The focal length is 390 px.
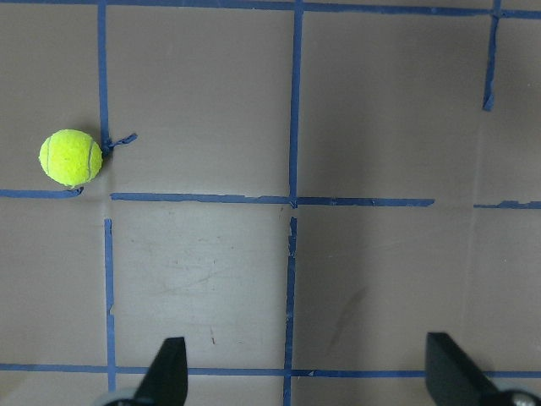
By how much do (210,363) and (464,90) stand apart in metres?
0.49

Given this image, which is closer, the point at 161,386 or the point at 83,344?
the point at 161,386

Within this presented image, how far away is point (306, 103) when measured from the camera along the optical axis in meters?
0.49

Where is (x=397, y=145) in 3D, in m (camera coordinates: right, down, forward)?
(0.158, -0.073, 0.500)

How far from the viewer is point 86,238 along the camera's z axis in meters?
0.51

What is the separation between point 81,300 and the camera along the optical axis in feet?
1.70

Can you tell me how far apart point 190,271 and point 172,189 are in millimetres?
110

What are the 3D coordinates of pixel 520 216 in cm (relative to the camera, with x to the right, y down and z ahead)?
(32.5, 1.8, 51.5)

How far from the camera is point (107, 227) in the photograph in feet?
1.66

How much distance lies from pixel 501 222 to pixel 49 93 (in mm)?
602

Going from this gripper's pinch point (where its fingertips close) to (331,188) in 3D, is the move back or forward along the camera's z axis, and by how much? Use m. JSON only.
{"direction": "forward", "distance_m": 0.345}

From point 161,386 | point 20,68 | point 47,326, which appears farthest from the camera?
point 47,326

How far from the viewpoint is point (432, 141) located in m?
0.50

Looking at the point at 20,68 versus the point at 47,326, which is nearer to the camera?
the point at 20,68

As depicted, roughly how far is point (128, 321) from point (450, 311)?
0.43 m

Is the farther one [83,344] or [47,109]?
[83,344]

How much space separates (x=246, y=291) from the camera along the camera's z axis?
52.1cm

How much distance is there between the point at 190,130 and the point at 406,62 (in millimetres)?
283

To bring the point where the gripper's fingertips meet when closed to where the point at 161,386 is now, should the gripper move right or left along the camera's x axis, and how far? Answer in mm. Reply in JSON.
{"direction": "left", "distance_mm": 45}

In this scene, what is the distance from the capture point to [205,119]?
491 mm

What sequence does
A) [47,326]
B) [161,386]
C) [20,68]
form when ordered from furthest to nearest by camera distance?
[47,326]
[20,68]
[161,386]

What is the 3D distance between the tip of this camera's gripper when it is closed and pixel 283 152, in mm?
359

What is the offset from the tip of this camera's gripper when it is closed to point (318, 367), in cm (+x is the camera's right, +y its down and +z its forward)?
(4.9, 16.9, 37.7)

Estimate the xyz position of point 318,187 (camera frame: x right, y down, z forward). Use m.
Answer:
(0.057, -0.019, 0.505)

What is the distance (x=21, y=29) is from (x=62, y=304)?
0.35 meters

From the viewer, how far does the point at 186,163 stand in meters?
0.50

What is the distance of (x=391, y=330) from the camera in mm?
532
